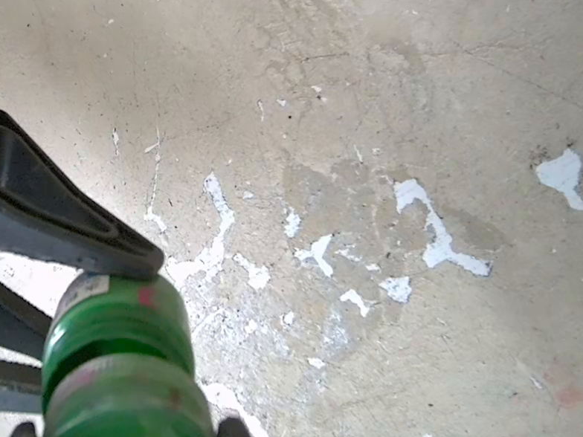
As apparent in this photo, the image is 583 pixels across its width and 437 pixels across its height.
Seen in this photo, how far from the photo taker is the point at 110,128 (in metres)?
0.293

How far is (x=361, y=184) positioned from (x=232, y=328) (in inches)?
4.22

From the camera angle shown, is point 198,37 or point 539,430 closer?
point 198,37

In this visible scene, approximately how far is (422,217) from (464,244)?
0.024m

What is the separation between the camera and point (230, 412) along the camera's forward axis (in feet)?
1.021

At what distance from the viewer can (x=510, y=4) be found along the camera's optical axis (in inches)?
12.28

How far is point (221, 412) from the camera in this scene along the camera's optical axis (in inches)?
12.24

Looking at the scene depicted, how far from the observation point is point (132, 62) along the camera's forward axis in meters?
0.291

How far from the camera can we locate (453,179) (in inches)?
12.40

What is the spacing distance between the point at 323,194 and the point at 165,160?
93mm

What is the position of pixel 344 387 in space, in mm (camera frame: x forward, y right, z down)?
(317, 24, 87)

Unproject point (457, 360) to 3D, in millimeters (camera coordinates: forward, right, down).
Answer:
(322, 81, 69)

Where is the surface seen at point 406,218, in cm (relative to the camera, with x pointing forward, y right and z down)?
(31.4, 5.7, -0.2)

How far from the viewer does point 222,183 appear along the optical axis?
0.991ft

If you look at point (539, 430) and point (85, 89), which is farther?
point (539, 430)

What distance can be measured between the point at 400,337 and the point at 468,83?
134 mm

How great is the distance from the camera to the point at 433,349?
12.60 inches

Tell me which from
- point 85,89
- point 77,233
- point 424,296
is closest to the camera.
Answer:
point 77,233

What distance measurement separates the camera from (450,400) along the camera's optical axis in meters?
0.323

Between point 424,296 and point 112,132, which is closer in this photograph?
point 112,132

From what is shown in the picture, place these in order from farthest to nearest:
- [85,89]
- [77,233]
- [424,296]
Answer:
1. [424,296]
2. [85,89]
3. [77,233]

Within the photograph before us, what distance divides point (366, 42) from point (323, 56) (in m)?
0.024
